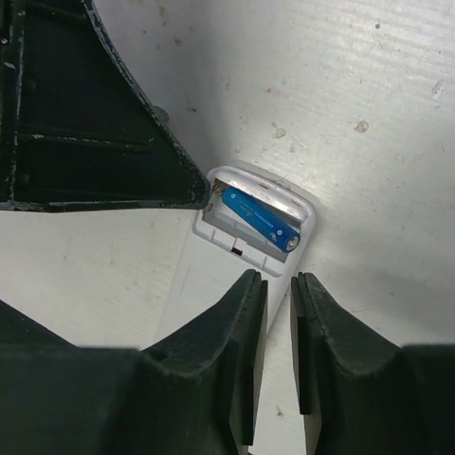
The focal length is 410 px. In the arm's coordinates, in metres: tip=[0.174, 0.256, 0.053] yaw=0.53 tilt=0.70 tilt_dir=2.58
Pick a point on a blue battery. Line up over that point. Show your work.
Blue battery: at (263, 220)
Where the gripper would land: (314, 242)
Gap right in the image ≈ -0.020 m
Gap up in the image ≈ 0.012 m
Image right, in the arm's axes = (cos(yaw), sin(yaw)) = (cos(0.53), sin(0.53)) = (0.863, 0.506)
Image up, in the arm's axes = (-sin(yaw), cos(yaw)) = (-0.506, 0.863)
Move = gap right × image right + gap up × image up = -0.020 × (0.863, 0.506) + 0.012 × (-0.506, 0.863) = (-0.023, 0.000) m
New position = tip + move = (0.174, 0.256) + (-0.023, 0.000) = (0.151, 0.256) m
Distance to move = √((-0.023)² + 0.000²) = 0.023 m
Lined up before moving (within 0.02 m)? 0.023 ≥ 0.02, so no
